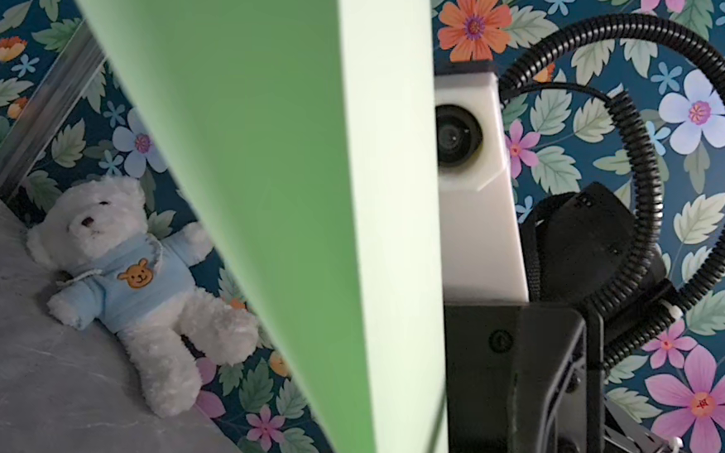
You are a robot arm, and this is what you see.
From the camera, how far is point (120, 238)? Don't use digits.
Seventy-three centimetres.
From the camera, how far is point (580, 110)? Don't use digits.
Sixty-six centimetres.
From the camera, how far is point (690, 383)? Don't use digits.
Sixty-five centimetres.
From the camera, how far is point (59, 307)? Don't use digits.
Seventy centimetres.
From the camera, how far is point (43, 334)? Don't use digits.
Sixty-seven centimetres.
